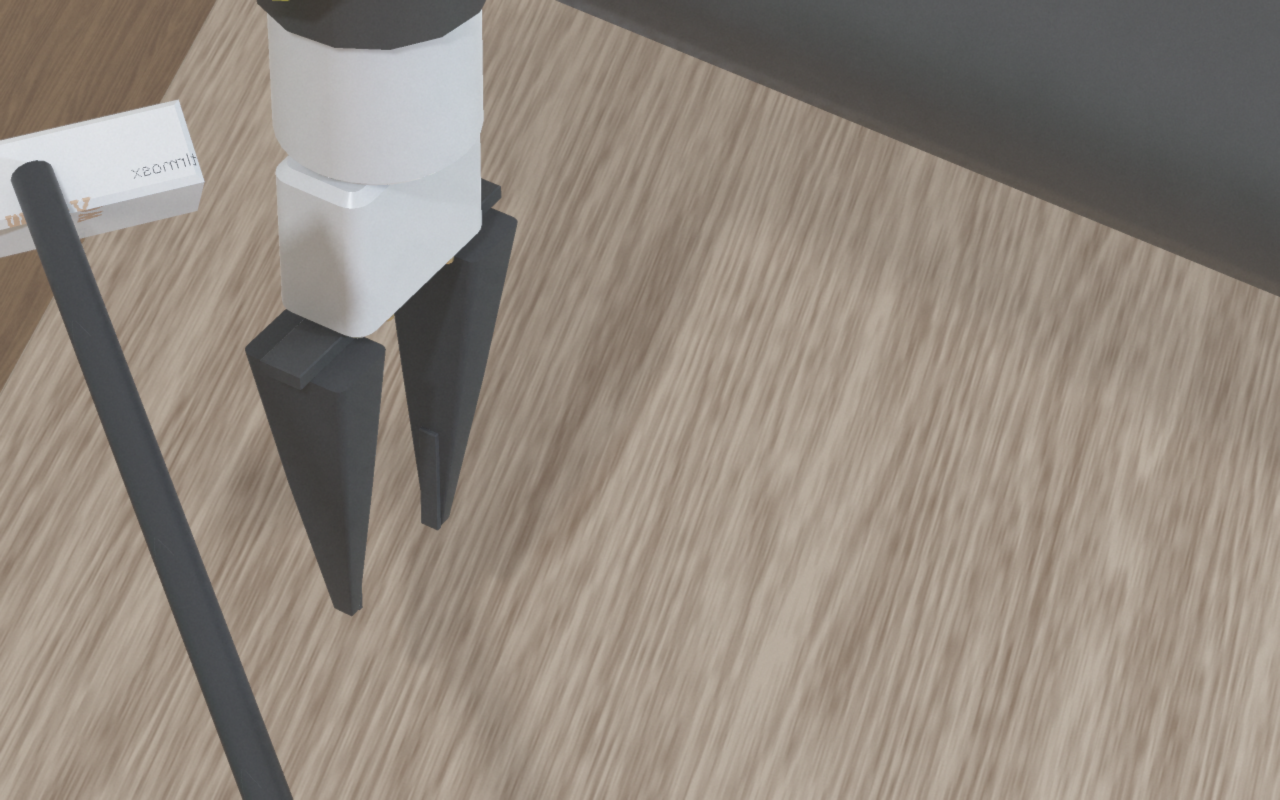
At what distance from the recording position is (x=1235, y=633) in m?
1.811

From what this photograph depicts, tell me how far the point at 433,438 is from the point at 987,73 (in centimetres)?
49.6

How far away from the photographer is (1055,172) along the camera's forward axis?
121.8cm

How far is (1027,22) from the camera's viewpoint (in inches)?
47.83

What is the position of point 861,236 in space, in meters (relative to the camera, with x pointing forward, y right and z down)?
(2.009, 0.089, -0.065)

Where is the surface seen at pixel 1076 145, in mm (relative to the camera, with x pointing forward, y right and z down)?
(1203, 105, -61)

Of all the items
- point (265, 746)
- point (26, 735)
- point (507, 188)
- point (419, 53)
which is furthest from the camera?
point (507, 188)

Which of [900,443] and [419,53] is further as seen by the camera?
[900,443]

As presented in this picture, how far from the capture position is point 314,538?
165.5cm

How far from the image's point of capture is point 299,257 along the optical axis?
5.173 feet

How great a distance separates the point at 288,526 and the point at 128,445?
0.580m

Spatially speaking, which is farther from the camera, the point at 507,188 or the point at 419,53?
the point at 507,188

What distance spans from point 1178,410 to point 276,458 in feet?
1.128

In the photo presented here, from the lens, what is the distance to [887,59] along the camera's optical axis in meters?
1.256

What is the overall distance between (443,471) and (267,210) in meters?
0.362

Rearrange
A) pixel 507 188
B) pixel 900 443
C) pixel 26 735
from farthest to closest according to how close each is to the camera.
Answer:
pixel 507 188, pixel 900 443, pixel 26 735

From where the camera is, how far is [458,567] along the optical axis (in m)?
1.853

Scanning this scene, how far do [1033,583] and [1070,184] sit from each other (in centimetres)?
63.3

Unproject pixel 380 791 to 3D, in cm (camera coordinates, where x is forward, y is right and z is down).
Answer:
(175.7, -9.1, 13.7)

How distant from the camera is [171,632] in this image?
182.8 cm

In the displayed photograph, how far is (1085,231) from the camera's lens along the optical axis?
2.007 m

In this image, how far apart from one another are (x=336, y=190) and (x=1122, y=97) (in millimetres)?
421

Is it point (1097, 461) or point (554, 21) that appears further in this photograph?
point (554, 21)
